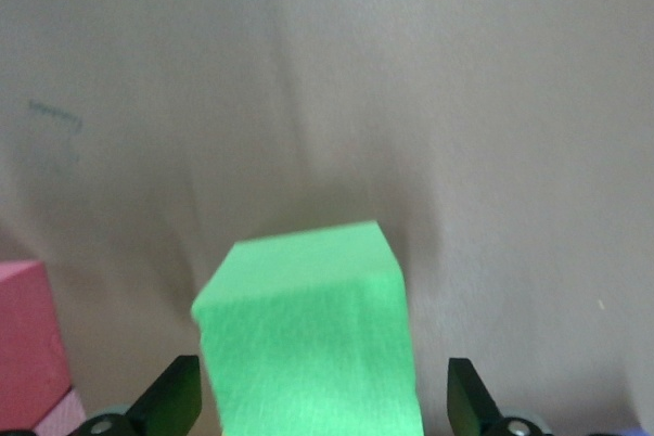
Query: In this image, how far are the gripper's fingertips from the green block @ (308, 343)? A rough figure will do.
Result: I estimate 0.06 m.
